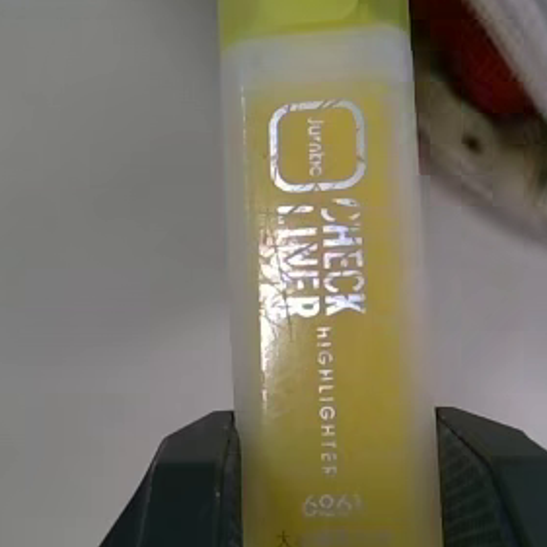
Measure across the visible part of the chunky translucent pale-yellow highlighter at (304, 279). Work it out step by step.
Actual span ≈ 2.2 cm
Edge pixels: (231, 283), (418, 274)
Span in the image = sqrt((418 - 231)^2 + (283 - 274)^2) = 187 px
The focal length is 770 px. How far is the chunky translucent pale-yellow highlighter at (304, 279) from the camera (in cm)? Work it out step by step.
Depth = focal length * actual span / span in the image = 770 * 2.2 / 187 = 9.1 cm
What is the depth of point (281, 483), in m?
0.089
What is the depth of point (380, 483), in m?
0.090
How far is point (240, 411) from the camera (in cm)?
9.1
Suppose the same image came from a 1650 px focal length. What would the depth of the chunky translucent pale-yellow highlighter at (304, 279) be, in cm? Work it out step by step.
Depth = focal length * actual span / span in the image = 1650 * 2.2 / 187 = 19.4 cm
